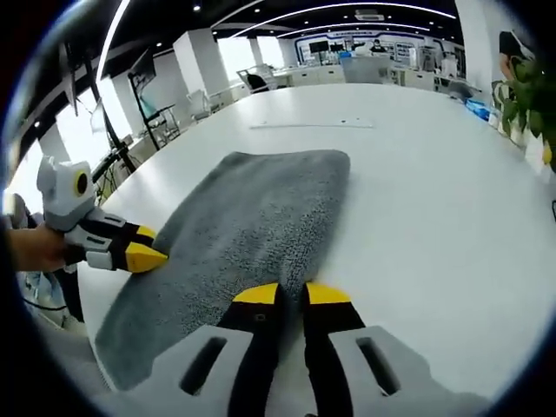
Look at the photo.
Estimate the camera's range to the towel at pixel (252,217). Reply in plain English.
Answer: The towel at pixel (252,217) sits about 6.4 inches away.
Tell me which of the spot at (426,221) and the spot at (157,160) sits nearer to the lens. Reply in plain English.
Answer: The spot at (426,221) is nearer.
Which is farther away in this picture, the spot at (428,307) or the spot at (177,275)? Reply in plain English.
Answer: The more distant is the spot at (177,275).
How distant is the towel at pixel (252,217) from the spot at (177,275)? Reply in plain English.
Answer: ~3.6 inches
Range to the spot at (279,77)? Reply in plain English.
Answer: It's roughly 96.4 inches from the lens.
How far from the spot at (238,282) is the spot at (279,77)? Reply in plain English.
Answer: That's roughly 122.5 inches.
